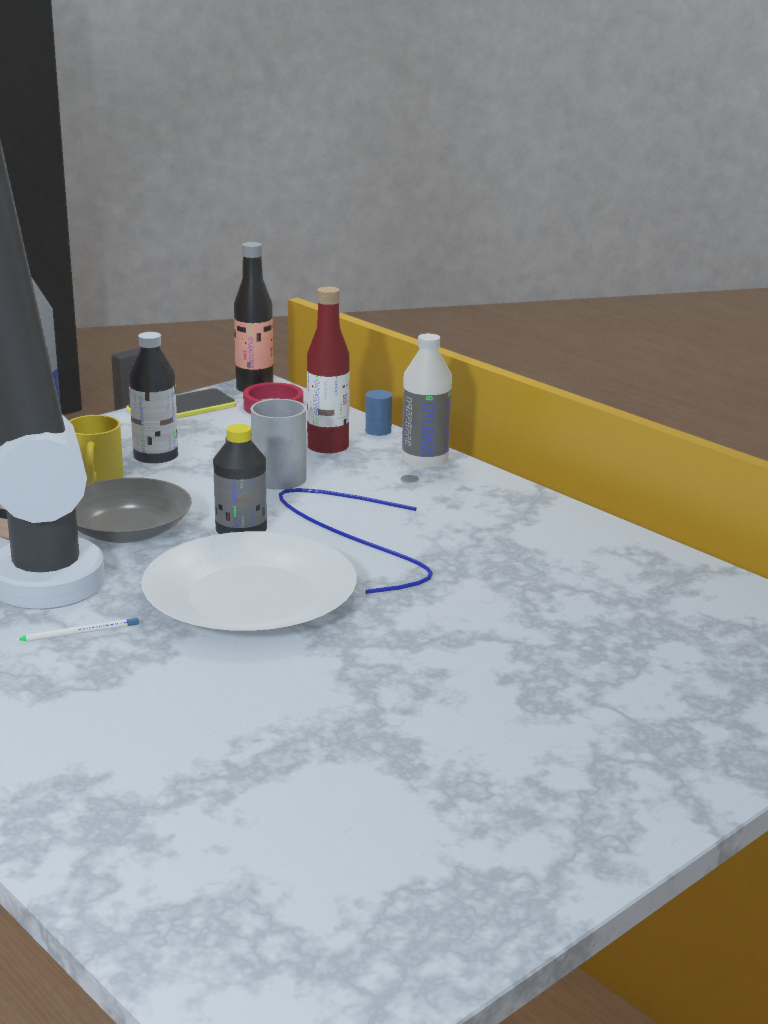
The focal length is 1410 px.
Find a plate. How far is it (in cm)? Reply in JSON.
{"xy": [249, 581], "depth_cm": 163.7}
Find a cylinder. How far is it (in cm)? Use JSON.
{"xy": [378, 413], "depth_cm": 205.7}
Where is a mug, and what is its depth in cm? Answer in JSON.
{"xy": [100, 446], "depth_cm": 186.1}
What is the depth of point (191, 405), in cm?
214.8
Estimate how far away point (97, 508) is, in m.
1.79
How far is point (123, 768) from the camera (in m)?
1.30
